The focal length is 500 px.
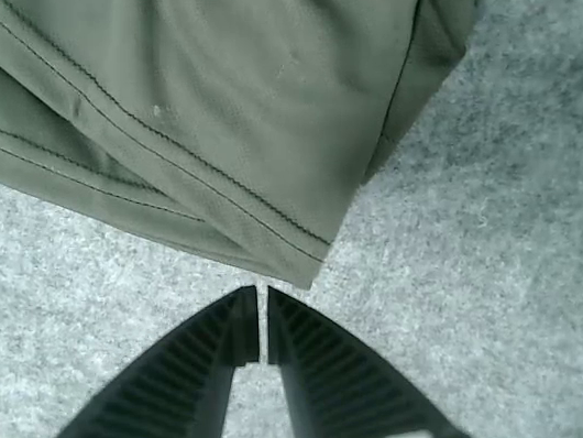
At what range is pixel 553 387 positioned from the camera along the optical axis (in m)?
0.187

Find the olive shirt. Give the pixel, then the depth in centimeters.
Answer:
(211, 83), 16.9 centimeters

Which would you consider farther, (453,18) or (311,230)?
(311,230)

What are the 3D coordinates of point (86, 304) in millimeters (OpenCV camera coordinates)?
(-83, 34, 200)

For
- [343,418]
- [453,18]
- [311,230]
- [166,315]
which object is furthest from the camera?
[166,315]

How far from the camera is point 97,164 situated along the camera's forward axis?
0.180 metres

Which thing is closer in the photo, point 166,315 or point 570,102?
point 570,102

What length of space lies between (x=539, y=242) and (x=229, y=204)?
110 millimetres

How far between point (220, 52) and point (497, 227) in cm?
11.3

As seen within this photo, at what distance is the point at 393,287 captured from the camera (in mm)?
186

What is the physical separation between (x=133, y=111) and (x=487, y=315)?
5.77 inches

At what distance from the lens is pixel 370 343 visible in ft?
0.632

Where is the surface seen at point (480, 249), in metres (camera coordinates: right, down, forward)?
(0.068, 0.011, 0.179)

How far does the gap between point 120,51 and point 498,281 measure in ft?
0.510

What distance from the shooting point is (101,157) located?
0.179 m

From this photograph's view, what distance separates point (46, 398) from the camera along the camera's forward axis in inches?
8.40

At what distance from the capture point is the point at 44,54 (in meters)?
0.170

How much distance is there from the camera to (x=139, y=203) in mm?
182
